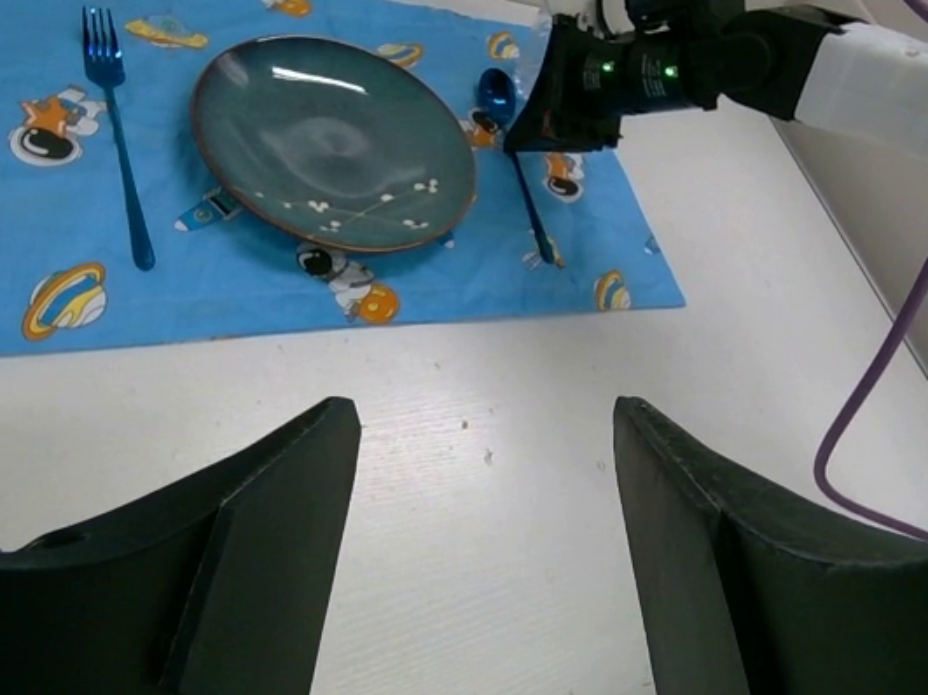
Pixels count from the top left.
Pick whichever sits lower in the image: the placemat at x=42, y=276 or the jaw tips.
The jaw tips
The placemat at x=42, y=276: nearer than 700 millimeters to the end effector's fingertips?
Yep
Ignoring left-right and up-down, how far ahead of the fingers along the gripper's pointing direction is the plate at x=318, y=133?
Approx. 374 millimeters
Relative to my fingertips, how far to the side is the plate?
Left 140 millimeters
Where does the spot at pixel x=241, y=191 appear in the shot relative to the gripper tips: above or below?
Above
